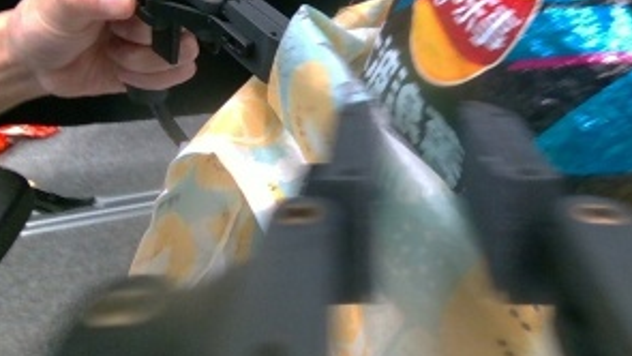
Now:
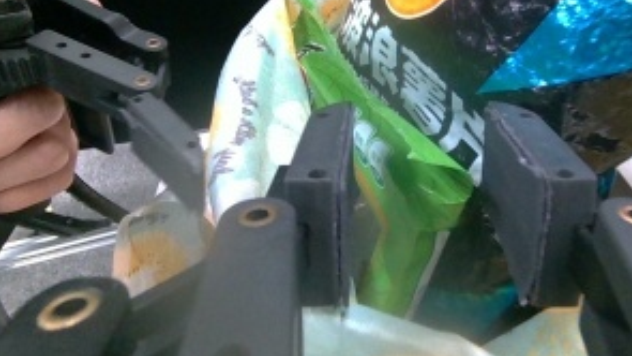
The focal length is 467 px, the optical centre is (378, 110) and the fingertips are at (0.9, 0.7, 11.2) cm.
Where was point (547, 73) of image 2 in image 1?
[563, 162]
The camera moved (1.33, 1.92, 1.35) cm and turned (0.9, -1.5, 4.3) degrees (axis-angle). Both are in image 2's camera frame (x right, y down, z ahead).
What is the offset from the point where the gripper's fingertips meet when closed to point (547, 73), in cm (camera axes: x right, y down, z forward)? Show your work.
Match in image 1: (563, 162)
Lens distortion: small
With the camera's turn undone = (563, 162) rotated by (-0.9, 1.5, -4.3) degrees = (581, 155)
Disparity in y = 155 - 73 = 82 px
Pixels from centre = 155 - 110 = 45 px
Depth = (focal length * move down - pixels from centre * move ahead) / disparity = (467 * 1.92 - 45 * 1.35) / 82 = (896.64 - 60.75) / 82 = 835.89 / 82 = 10.2 cm
Right of the camera = (x - centre x) * depth / focal length = (547 - 378) * 10.2 / 467 = 3.7 cm
Down from the camera = (y - centre y) * depth / focal length = (73 - 110) * 10.2 / 467 = -0.8 cm
Offset = (right, down, depth) - fingertips = (3.7, -0.8, 10.2) - (0.9, 0.7, 11.2) = (2.8, -1.5, -1.0) cm
Between the fingers? maybe
